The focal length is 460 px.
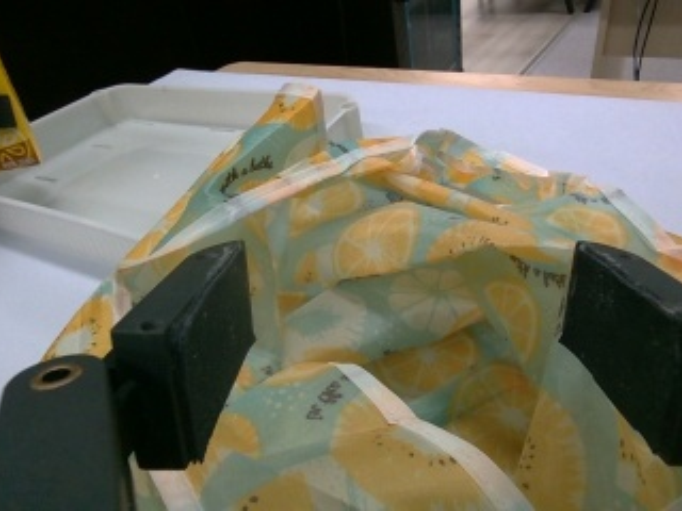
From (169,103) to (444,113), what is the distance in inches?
11.21

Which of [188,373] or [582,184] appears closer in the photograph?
[188,373]

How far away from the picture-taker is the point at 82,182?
0.441 metres

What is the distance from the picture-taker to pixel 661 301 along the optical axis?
0.226ft

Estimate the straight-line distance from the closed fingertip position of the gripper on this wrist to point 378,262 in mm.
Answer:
73

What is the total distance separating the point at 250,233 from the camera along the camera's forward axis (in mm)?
173

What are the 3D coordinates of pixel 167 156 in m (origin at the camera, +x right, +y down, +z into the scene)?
(-0.160, -0.092, 0.445)

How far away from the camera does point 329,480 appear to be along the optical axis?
10.8 centimetres

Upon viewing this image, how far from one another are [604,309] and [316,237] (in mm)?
139

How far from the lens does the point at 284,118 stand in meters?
0.193

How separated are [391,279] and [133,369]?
0.450 feet

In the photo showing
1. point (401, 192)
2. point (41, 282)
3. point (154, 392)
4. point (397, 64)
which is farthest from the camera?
point (397, 64)

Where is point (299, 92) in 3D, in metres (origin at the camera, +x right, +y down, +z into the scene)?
(-0.018, -0.072, 0.207)

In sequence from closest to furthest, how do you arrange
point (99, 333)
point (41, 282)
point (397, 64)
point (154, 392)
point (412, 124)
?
point (154, 392)
point (99, 333)
point (41, 282)
point (412, 124)
point (397, 64)

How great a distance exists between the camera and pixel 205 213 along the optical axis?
16.7 centimetres

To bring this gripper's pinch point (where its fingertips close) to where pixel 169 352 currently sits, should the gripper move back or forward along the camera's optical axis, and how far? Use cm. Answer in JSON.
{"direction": "back", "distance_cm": 4.4}

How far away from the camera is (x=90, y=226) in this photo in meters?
0.297

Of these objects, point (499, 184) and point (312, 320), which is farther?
point (499, 184)

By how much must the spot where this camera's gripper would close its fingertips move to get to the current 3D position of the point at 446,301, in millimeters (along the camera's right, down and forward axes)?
(25, 13, 80)

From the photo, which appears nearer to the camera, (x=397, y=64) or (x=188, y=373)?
(x=188, y=373)

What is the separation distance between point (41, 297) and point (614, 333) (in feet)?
1.106

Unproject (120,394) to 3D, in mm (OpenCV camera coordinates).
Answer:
(-30, 19, 66)

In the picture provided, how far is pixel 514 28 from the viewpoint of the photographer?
8.647 feet

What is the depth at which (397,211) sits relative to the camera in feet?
0.622

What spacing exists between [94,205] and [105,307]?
0.789 feet

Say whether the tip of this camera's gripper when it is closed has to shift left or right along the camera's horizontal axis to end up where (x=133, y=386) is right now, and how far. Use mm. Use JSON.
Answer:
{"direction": "left", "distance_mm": 48}

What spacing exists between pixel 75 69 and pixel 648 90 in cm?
115.7
